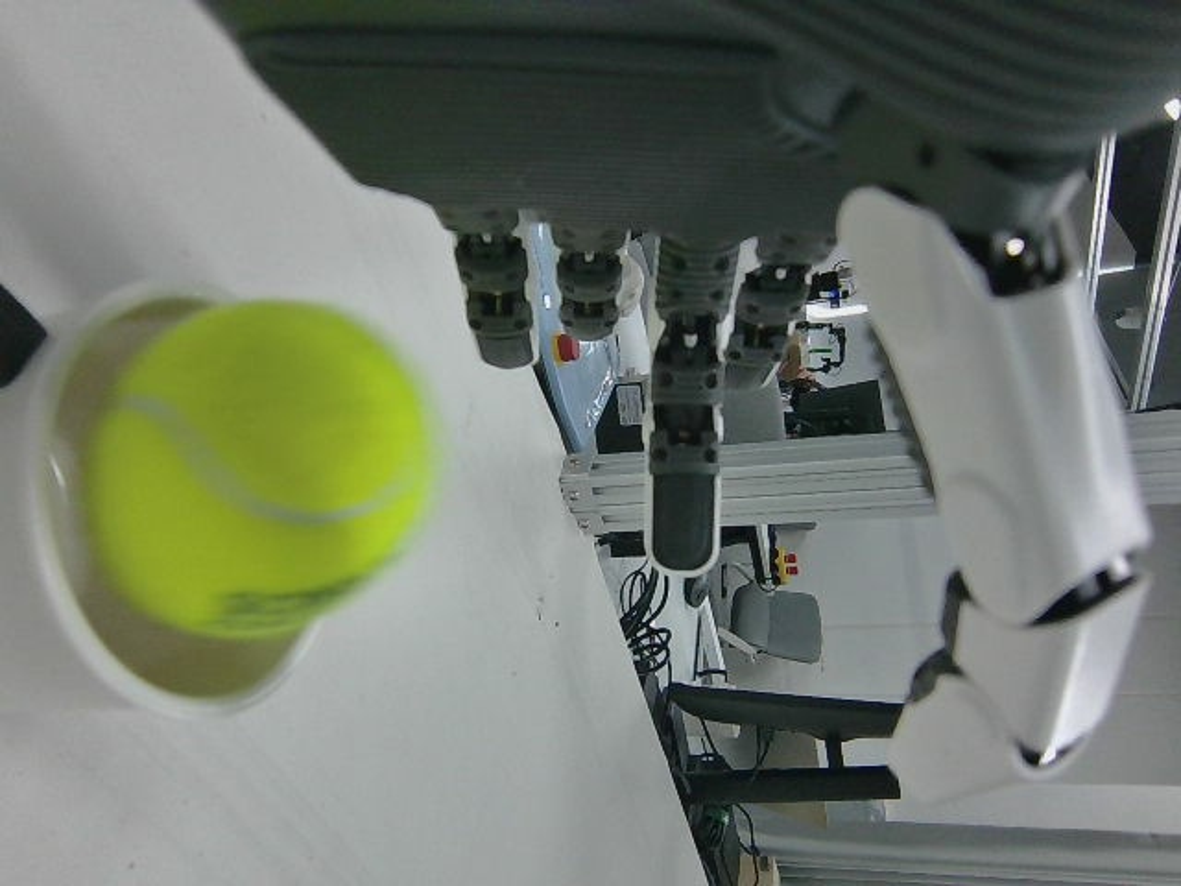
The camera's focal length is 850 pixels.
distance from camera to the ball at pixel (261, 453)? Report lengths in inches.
6.6
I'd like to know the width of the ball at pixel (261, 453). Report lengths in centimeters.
7.6
